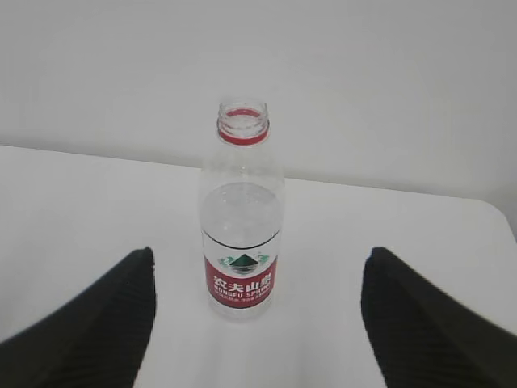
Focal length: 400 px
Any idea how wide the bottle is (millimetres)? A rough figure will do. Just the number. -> 62
